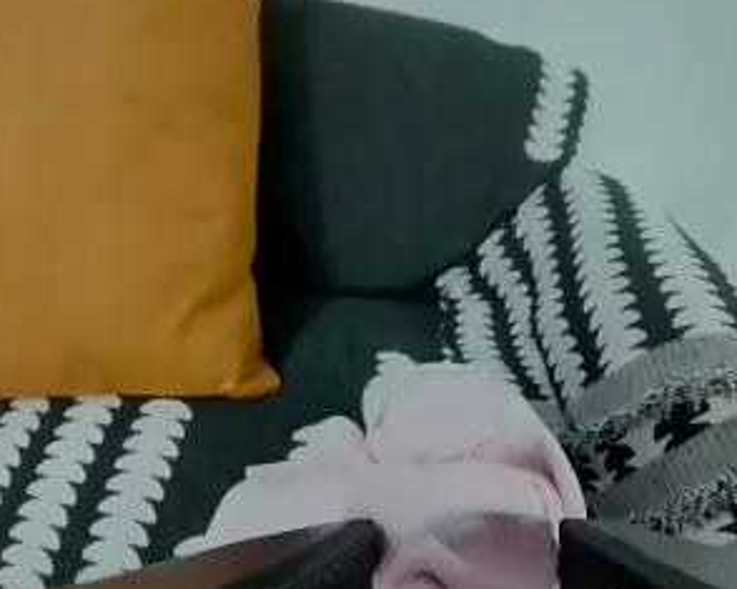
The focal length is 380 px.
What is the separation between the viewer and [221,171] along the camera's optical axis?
0.858 ft

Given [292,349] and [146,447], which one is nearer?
[146,447]

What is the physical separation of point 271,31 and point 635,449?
47.0 centimetres

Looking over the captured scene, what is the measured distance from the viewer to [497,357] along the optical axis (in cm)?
36.7

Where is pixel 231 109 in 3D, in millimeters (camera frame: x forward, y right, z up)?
(260, -99, 129)

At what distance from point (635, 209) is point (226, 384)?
1.277 feet

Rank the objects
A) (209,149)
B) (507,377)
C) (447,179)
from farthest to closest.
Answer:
(447,179) → (507,377) → (209,149)

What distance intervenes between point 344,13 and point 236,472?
41.4 cm

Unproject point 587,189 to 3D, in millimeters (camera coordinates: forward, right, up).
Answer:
(338, 216, 114)

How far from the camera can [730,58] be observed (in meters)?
0.340

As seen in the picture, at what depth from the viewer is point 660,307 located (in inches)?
8.40

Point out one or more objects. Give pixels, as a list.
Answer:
- bunched pink cloth (472,540)

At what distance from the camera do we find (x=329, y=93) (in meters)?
0.359

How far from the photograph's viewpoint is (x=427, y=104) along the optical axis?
0.364 meters

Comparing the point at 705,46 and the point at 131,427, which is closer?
the point at 131,427

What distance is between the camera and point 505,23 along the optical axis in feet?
1.197

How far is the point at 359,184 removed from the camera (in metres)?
0.393

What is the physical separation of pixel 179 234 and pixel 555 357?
1.012ft
